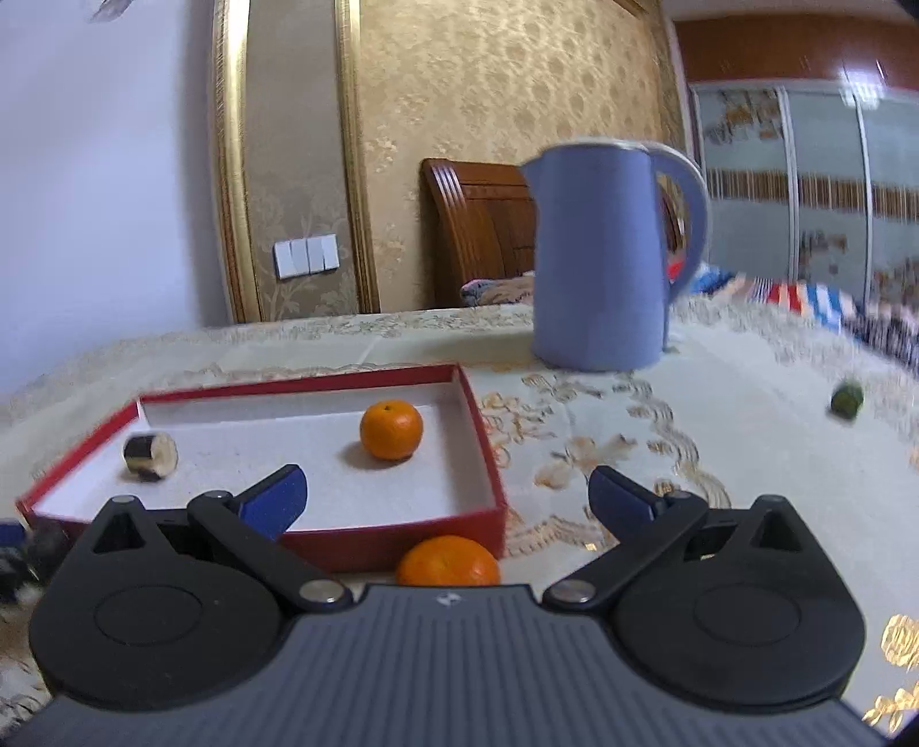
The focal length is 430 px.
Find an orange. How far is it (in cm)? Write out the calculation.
Location: (391, 430)
Edges: (359, 431), (423, 431)
Apparent size = 423 - 359 = 64 px
Physical size: about 4.3 cm
Distance from the camera = focal length * physical size / apparent size = 430 * 4.3 / 64 = 28.9 cm
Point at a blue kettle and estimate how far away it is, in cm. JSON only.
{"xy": [601, 253], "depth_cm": 38.2}
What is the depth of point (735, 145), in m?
2.461
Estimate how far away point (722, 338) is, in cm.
46.8
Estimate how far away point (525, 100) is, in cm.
147.0
